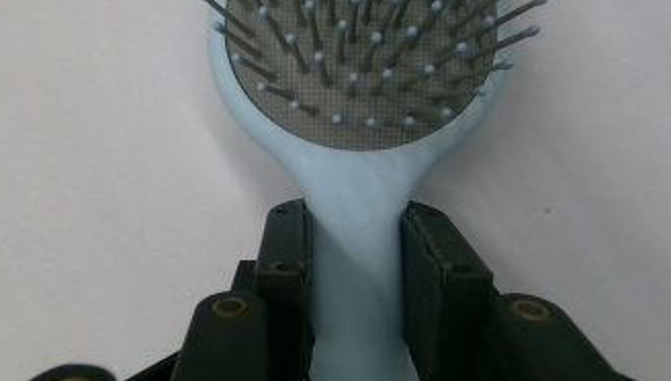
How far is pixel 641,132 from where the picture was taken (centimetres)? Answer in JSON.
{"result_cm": 12.2}
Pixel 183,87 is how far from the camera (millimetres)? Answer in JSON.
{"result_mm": 128}
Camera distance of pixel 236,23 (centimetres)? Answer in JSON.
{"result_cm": 8.5}
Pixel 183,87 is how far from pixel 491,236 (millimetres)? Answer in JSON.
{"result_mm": 96}
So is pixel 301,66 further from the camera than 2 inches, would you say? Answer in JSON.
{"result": true}
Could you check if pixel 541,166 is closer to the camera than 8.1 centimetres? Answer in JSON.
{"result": false}
